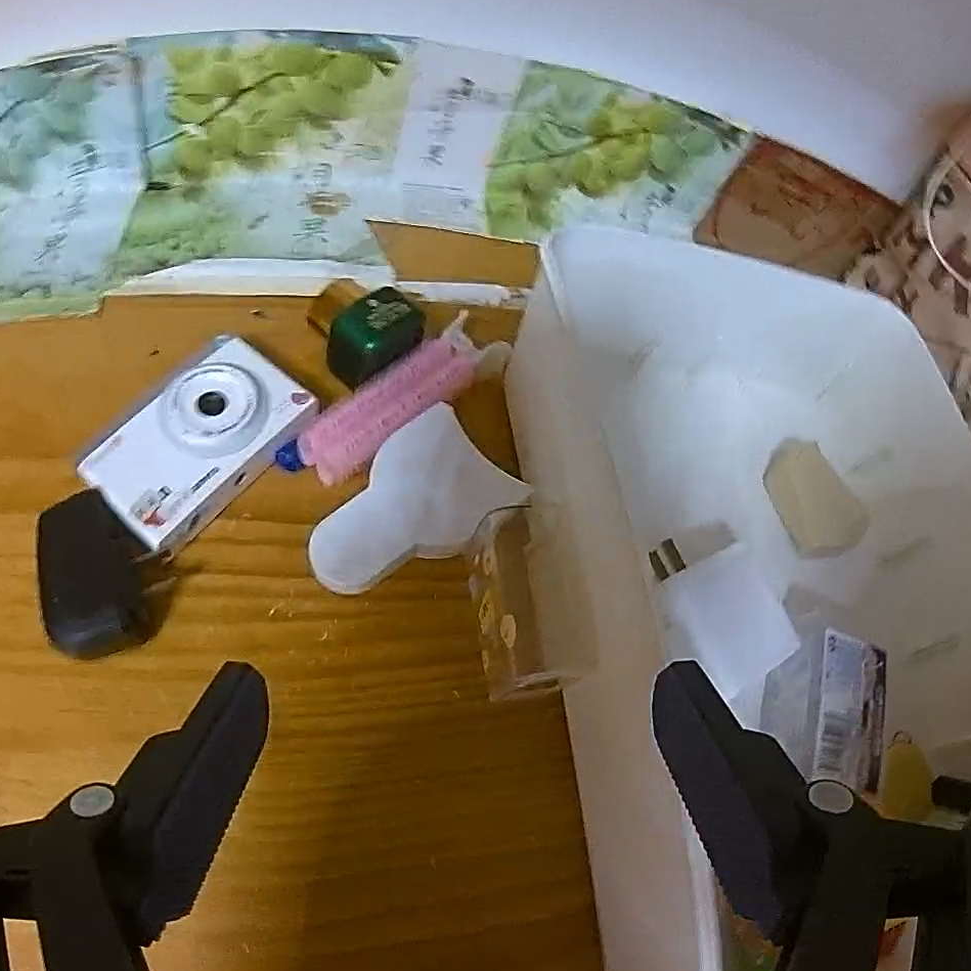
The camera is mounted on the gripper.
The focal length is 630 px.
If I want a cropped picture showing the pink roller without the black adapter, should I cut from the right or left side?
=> Left.
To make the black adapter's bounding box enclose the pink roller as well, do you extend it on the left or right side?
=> Right.
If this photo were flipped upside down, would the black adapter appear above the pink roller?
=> Yes.
